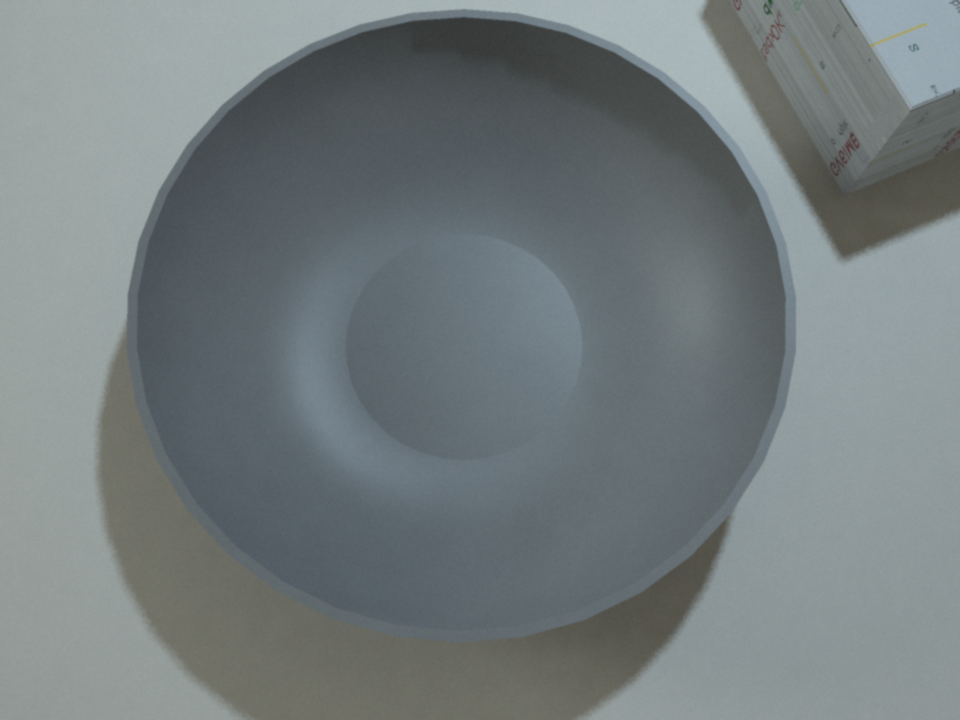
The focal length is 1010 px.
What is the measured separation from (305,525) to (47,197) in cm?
15.9

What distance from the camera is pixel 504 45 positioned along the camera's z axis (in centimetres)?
33.4

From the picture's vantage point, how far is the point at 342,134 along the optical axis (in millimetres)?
344

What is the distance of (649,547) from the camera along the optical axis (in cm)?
29.1

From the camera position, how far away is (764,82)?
0.376 meters

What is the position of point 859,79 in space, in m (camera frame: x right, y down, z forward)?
(0.122, -0.090, 0.325)

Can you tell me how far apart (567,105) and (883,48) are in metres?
0.100

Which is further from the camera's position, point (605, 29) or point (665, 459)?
point (605, 29)

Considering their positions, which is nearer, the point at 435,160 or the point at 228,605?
the point at 228,605

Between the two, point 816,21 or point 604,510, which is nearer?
point 604,510

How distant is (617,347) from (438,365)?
6.1 cm

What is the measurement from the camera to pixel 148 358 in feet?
0.978

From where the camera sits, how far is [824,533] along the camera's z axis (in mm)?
328

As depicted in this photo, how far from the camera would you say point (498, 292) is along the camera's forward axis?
1.142ft

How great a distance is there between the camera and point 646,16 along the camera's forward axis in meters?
0.385

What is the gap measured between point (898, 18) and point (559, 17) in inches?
4.89

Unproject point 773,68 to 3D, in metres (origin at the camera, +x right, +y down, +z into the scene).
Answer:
(0.109, -0.108, 0.374)
